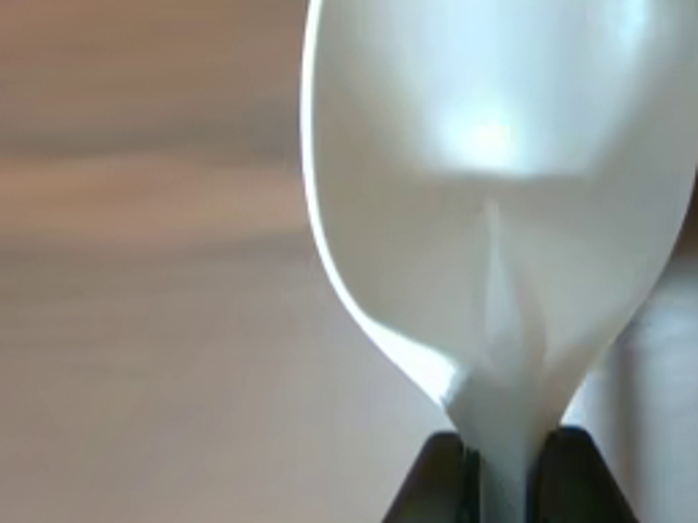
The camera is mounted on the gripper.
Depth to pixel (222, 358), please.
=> About 14.9 centimetres
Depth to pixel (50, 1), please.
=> About 12.6 centimetres
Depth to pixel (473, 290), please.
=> About 9.4 centimetres
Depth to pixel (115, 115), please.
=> About 13.1 centimetres
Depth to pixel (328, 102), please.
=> About 9.0 centimetres
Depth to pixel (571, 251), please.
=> About 9.0 centimetres
